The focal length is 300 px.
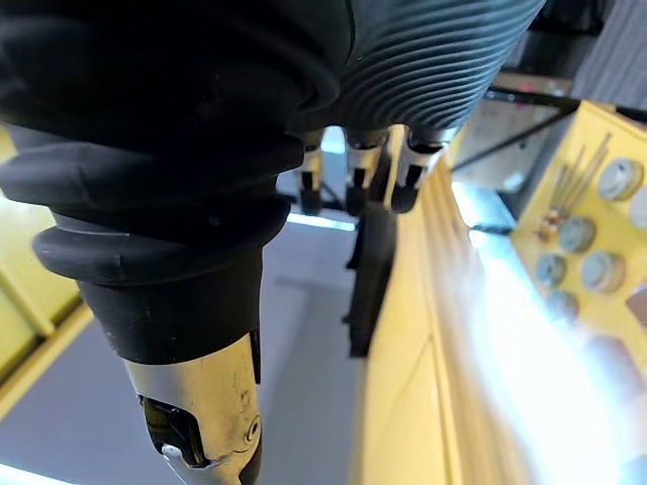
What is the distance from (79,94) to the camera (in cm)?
3.9

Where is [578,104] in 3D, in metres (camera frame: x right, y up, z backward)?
(0.685, 0.404, -0.816)

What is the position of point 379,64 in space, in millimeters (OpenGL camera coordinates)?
(12, 41, -65)

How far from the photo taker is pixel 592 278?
613 millimetres

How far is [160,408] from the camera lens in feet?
0.21

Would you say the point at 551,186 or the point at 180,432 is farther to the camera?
the point at 551,186

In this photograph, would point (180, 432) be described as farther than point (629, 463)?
No

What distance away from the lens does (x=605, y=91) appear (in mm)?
940

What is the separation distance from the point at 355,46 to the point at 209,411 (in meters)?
0.08

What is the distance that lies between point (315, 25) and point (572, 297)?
2.658 ft

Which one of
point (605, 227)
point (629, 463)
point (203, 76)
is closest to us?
point (203, 76)

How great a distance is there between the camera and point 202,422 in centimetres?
6.9

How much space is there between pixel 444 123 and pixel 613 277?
2.295 feet

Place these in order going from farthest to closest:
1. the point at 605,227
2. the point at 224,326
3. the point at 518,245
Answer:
the point at 518,245 > the point at 605,227 > the point at 224,326

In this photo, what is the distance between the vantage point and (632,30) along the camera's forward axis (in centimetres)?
85.4

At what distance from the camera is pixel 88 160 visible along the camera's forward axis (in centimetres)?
4.3

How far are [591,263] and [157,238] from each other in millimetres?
814

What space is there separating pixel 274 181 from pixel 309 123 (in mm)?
28

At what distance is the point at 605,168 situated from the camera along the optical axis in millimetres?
656

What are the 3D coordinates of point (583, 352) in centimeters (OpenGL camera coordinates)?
(50.2, -18.6, -58.9)

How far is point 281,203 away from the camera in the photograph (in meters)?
0.07

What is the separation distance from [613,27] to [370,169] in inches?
53.92

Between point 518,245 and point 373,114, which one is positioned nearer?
point 373,114
